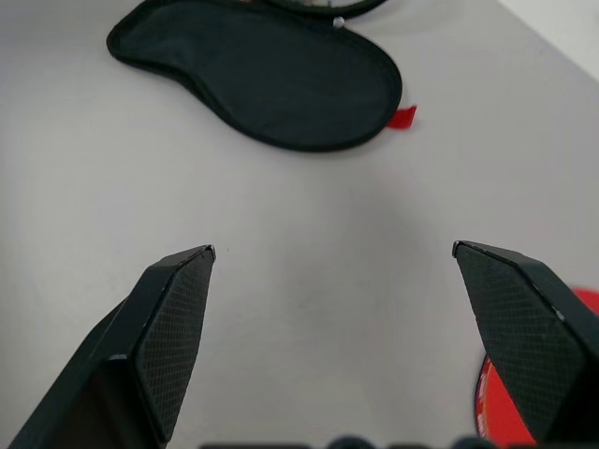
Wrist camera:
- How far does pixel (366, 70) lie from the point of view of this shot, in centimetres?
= 33.3
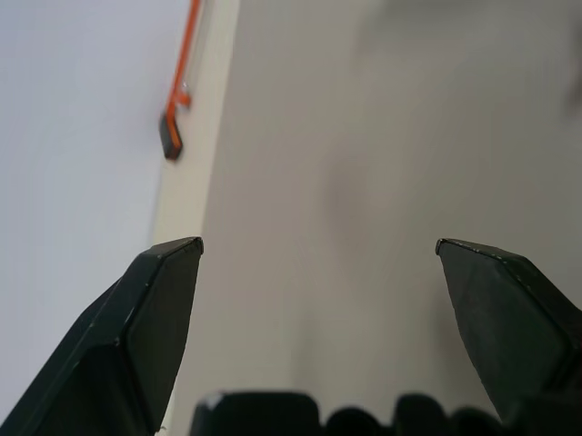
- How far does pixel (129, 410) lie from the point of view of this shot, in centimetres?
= 6.1
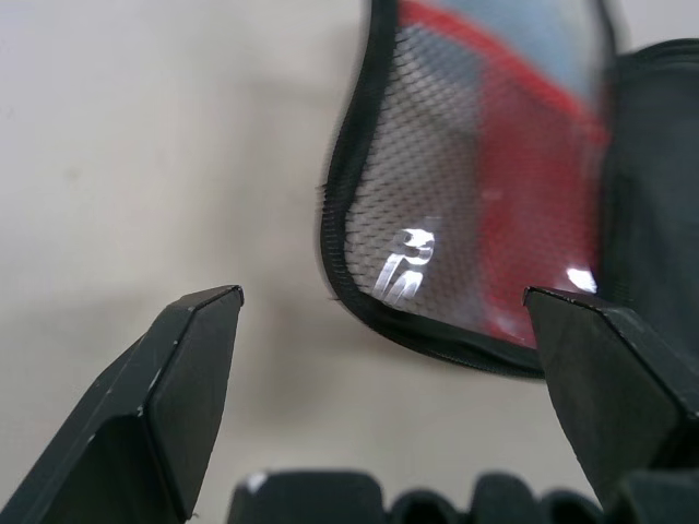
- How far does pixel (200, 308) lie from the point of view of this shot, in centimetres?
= 7.9
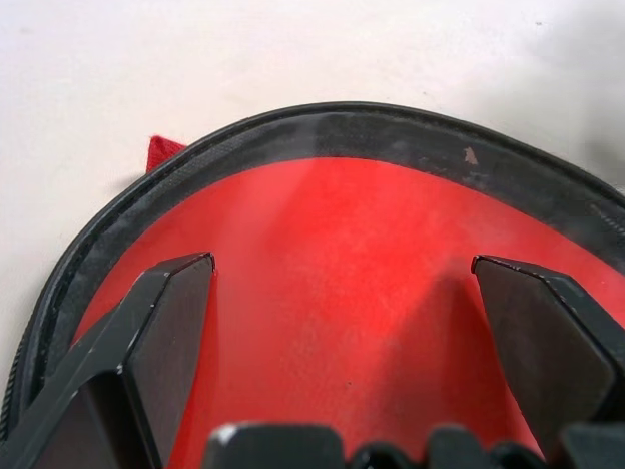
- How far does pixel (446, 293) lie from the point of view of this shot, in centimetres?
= 10.9
